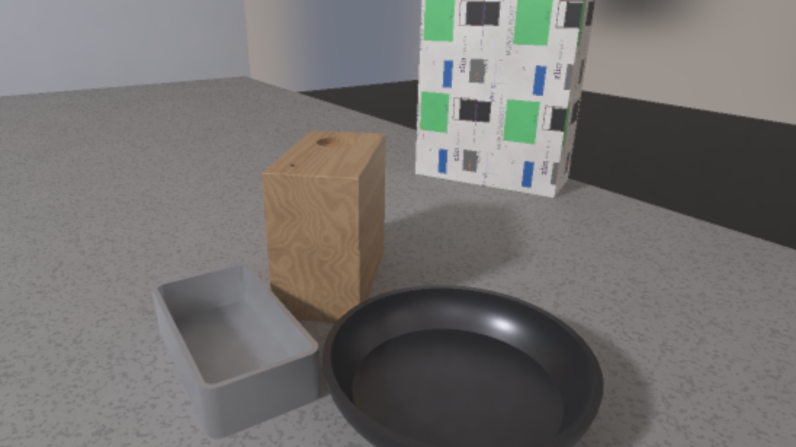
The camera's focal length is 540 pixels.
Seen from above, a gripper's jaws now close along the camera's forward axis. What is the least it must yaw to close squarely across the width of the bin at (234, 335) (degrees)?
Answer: 55
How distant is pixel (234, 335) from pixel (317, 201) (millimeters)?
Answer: 77
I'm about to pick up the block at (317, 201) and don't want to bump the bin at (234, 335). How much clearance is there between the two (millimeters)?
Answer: 5
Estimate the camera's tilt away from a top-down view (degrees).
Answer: 67
